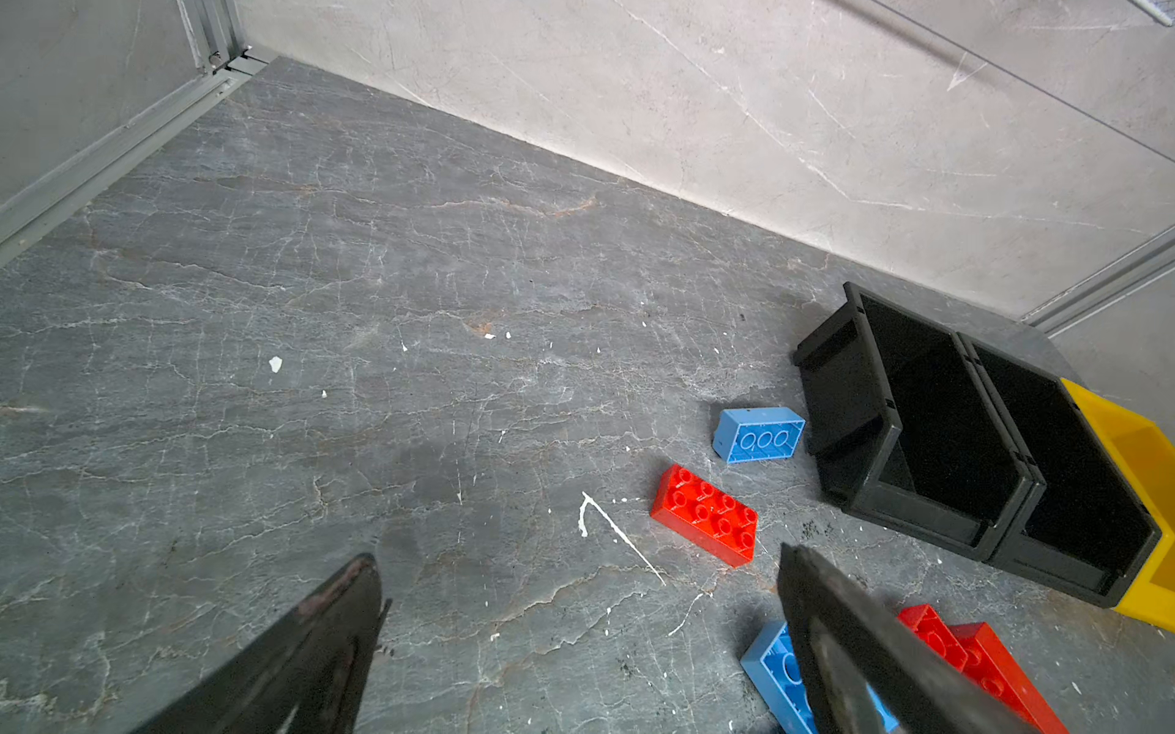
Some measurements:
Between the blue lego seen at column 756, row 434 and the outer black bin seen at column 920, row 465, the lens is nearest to the blue lego.
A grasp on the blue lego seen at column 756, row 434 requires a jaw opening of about forty millimetres.
